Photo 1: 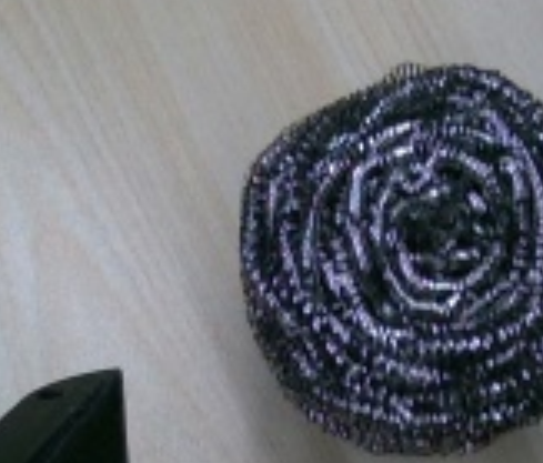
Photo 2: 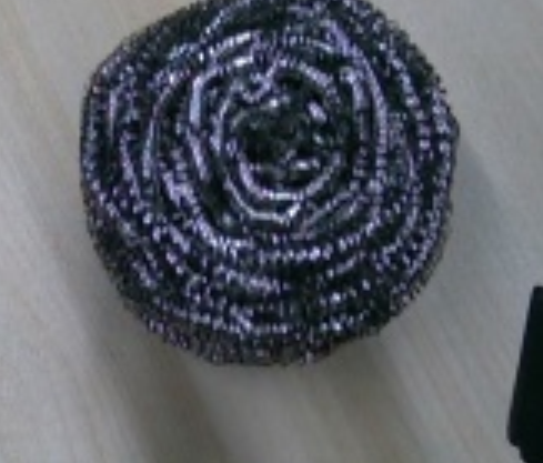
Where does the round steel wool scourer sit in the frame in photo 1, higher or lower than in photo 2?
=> Lower.
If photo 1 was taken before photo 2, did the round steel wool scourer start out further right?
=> Yes.
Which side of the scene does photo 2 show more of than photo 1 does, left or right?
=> Right.
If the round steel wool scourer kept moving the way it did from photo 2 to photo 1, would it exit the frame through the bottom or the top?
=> The bottom.
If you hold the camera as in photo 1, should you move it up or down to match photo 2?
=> Down.
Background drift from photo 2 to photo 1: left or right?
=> Right.
